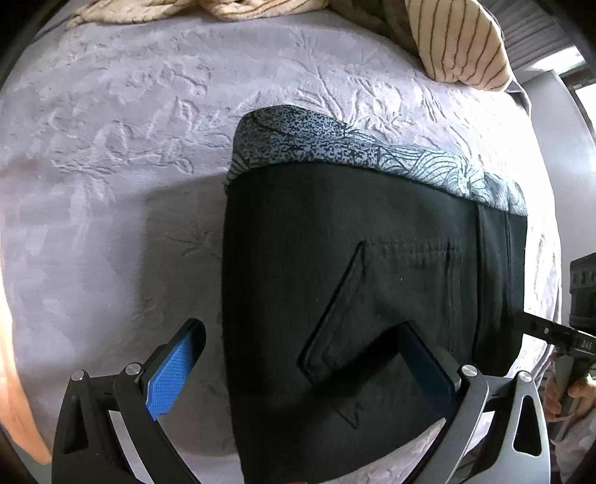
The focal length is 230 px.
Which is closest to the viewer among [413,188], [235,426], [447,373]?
[447,373]

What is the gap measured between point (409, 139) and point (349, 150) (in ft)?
0.43

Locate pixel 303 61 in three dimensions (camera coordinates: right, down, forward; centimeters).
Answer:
(0.4, -17.7, 15.8)

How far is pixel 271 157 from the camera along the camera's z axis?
0.292 feet

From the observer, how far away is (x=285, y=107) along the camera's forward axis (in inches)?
3.67

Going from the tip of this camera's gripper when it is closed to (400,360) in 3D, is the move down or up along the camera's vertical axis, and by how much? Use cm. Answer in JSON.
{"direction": "down", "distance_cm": 2.3}

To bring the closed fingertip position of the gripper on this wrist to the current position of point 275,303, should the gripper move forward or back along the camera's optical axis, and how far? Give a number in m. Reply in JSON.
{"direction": "back", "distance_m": 0.045}

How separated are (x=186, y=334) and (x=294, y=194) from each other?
0.259 ft

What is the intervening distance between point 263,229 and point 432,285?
0.10m

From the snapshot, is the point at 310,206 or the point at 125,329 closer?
the point at 310,206

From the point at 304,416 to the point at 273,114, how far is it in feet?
0.45

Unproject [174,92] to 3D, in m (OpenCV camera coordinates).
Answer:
(-0.097, -0.125, 0.126)

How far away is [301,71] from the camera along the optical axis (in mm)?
156

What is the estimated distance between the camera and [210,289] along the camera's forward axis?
5.20 inches

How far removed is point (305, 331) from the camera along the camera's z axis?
87 millimetres

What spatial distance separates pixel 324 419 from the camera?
0.09 meters

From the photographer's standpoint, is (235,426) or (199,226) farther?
(199,226)

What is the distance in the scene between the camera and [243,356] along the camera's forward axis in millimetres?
84

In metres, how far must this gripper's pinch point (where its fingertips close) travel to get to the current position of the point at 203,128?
0.14

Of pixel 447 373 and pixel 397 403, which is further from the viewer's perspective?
pixel 397 403

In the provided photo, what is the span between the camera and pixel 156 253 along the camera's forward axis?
0.12 meters

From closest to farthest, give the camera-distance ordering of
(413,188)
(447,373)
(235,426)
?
(447,373) → (235,426) → (413,188)

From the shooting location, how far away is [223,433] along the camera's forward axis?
12.3 cm

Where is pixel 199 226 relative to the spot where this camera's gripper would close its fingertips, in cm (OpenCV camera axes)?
(-6.2, -5.1, 0.3)

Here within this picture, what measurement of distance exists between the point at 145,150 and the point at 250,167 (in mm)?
98

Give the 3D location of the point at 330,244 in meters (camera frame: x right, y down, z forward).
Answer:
(0.012, -0.004, 0.092)

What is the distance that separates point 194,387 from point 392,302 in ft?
0.43
